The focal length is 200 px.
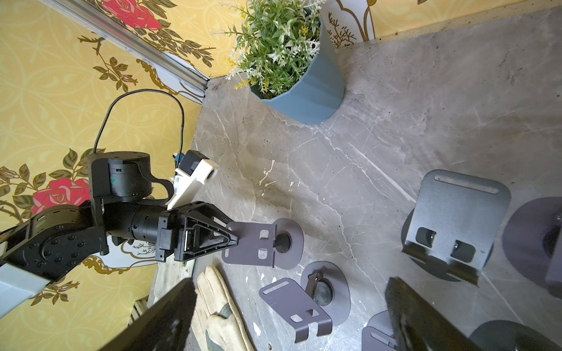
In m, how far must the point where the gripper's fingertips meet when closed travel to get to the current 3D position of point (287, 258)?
0.275

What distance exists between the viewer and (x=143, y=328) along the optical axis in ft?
0.213

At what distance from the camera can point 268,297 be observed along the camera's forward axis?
9.67 inches

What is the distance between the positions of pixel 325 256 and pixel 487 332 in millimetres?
186

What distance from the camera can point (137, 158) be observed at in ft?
0.846

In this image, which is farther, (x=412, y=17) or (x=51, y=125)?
(x=51, y=125)

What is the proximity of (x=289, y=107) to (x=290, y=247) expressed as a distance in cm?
22.4

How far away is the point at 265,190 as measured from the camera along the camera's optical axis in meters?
0.419

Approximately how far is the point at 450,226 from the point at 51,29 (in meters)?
0.816

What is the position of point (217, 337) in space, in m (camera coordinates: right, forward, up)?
(-0.139, 0.393, -0.299)

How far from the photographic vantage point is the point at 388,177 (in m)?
0.287

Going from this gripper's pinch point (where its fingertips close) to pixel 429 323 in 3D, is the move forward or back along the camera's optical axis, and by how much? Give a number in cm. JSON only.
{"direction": "back", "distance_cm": 2.7}

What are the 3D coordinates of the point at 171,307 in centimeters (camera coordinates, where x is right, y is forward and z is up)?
(-4.6, 7.8, -4.8)

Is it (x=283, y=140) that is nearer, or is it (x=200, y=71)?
(x=283, y=140)

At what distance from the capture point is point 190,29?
18.73 inches

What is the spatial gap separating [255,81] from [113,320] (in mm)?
815

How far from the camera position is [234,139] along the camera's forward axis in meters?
0.517

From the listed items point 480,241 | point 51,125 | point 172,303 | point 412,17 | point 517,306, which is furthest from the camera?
point 51,125

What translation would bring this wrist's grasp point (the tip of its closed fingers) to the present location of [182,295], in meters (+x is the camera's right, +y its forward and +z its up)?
(-0.046, -0.009, 0.002)

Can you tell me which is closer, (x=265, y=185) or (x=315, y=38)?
(x=315, y=38)

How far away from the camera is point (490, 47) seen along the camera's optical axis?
0.250 m

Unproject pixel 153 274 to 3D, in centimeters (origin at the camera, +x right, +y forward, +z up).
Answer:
(-46.6, 68.7, -31.9)

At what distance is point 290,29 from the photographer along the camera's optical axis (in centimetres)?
24.4

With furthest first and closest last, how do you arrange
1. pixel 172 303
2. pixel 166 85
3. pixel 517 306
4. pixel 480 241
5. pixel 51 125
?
pixel 166 85
pixel 51 125
pixel 517 306
pixel 480 241
pixel 172 303

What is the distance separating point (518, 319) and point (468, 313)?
37mm

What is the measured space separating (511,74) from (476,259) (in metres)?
0.217

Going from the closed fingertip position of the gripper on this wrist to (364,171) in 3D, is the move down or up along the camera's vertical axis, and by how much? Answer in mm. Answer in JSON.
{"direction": "up", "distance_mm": 58}
